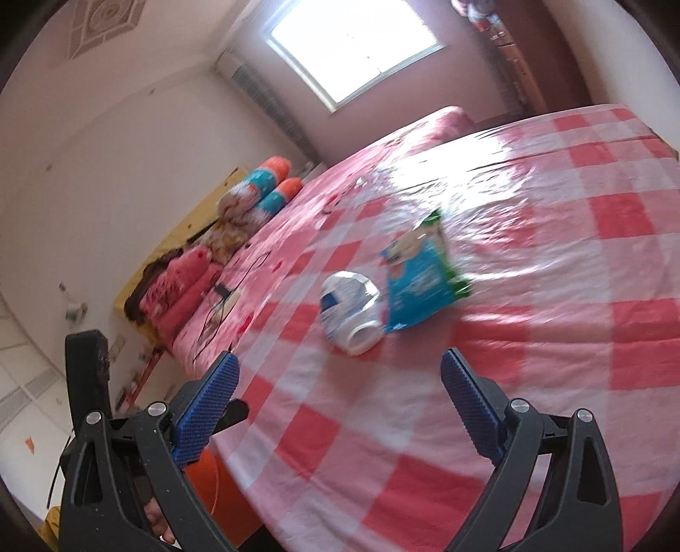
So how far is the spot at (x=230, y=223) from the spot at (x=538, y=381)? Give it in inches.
about 89.0 in
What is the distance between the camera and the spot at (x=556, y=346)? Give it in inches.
about 4.3 in
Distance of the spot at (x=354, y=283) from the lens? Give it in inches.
about 10.1 in
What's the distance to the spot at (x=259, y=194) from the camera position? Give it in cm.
about 194.5 cm
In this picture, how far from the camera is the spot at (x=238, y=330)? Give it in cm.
about 76.5 cm
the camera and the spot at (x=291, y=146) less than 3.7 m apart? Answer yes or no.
yes
